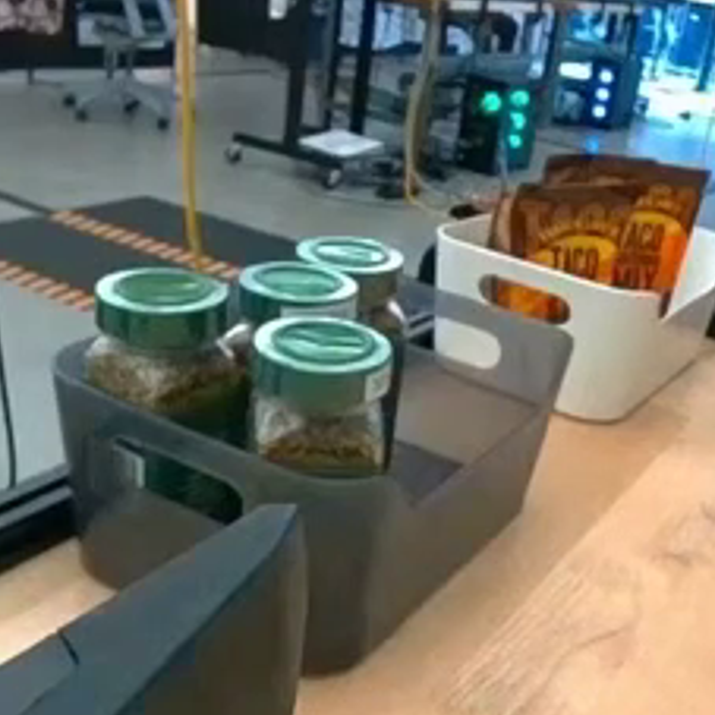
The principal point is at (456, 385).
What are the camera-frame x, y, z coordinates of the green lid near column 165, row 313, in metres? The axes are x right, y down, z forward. (-0.094, -0.023, 0.332)
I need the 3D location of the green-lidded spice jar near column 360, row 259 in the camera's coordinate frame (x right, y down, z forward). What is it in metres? (-0.038, -0.051, 0.413)
